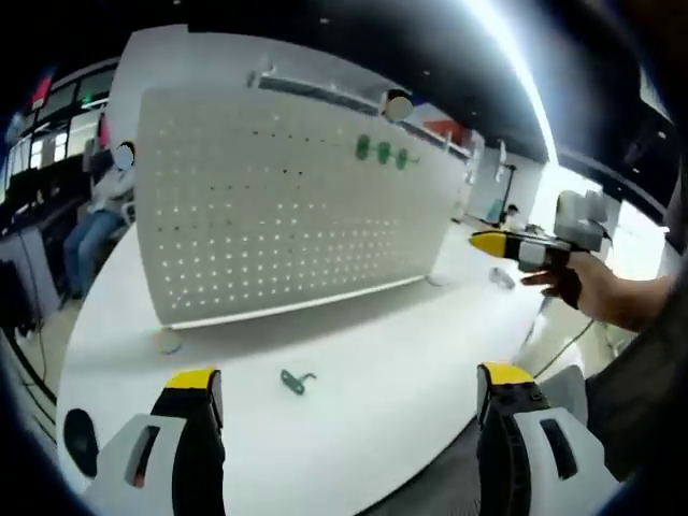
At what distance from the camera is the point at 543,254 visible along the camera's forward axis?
0.18m

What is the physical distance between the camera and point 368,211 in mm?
424

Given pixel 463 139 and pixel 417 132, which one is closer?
pixel 417 132

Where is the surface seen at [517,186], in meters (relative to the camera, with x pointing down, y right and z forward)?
(-1.712, 3.820, 3.848)

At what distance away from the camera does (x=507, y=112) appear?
2.48 metres

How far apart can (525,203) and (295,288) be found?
17.619 ft

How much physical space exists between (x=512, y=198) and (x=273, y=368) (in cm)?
553.3

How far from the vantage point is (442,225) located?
0.61 metres

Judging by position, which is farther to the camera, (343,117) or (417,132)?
(417,132)

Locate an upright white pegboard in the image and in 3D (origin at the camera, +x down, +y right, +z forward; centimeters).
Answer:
[290, 215], at (-7.3, -8.6, 33.9)

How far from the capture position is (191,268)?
27.9cm

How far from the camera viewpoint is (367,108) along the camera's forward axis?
239.0cm

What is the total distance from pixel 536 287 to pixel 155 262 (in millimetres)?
1343

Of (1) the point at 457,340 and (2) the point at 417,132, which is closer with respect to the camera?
(1) the point at 457,340

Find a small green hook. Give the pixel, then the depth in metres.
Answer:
(296, 381), 0.268 metres

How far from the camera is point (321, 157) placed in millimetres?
320

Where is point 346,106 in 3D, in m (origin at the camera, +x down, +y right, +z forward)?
(-2.055, -0.004, 2.505)

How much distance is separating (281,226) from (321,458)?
12.79 inches

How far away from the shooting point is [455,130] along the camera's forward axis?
149.03 inches
